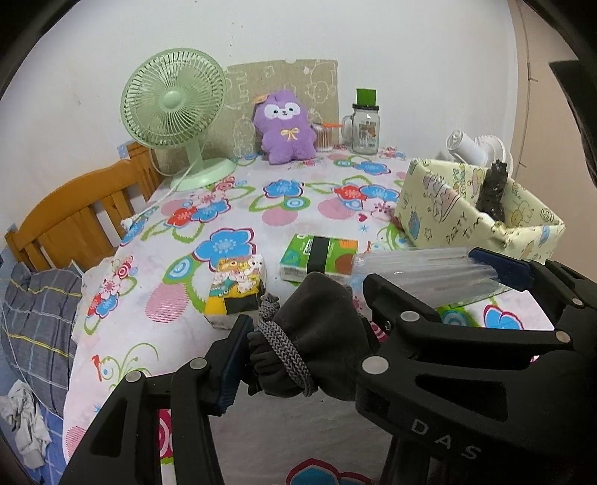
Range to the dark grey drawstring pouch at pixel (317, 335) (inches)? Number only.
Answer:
3.5
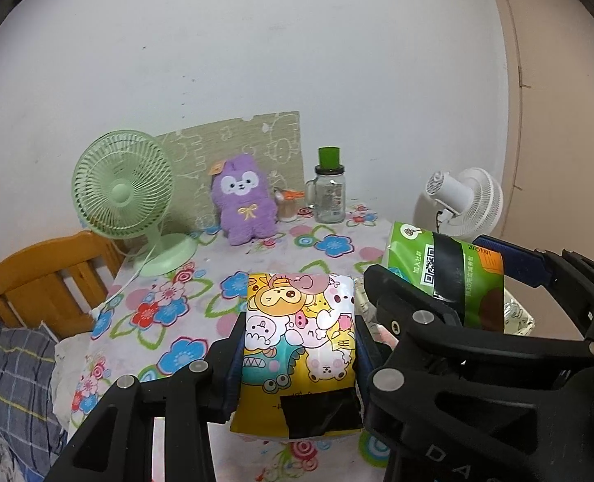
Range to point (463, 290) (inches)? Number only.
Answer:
4.0
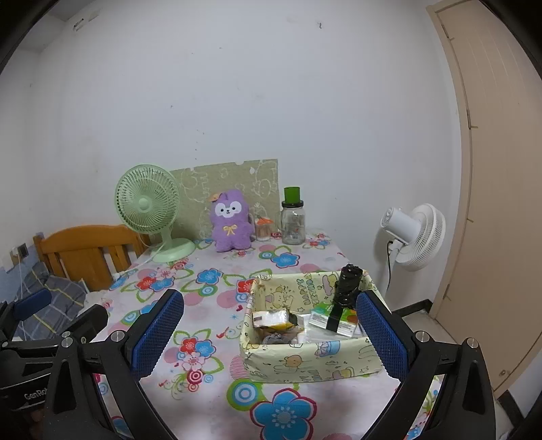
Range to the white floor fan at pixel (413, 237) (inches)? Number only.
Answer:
26.4
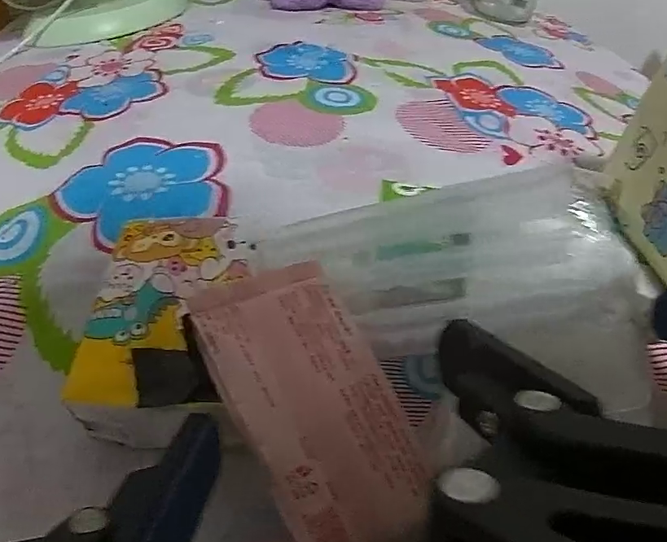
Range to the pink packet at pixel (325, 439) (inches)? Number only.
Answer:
4.4
